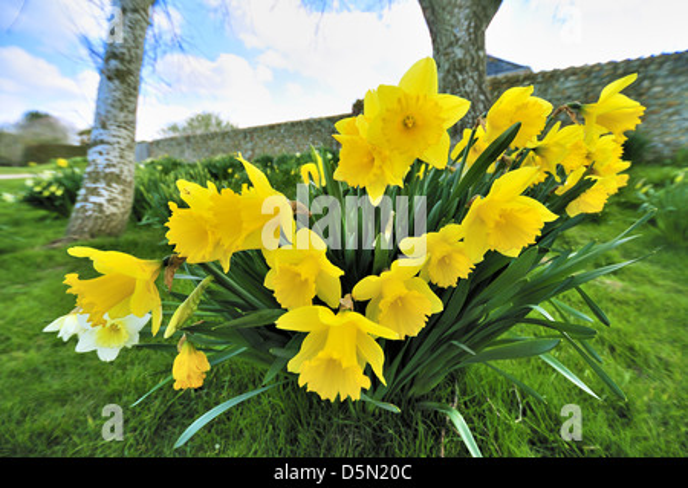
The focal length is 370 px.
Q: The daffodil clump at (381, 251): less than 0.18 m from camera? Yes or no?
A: No.
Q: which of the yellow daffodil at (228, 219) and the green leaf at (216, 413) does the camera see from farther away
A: The green leaf.
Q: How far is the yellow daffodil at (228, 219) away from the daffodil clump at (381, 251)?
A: 0.136 m.
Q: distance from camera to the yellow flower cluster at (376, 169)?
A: 0.289 m.
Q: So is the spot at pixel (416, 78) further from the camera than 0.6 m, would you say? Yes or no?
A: No.
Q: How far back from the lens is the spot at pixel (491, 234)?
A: 0.305 m.
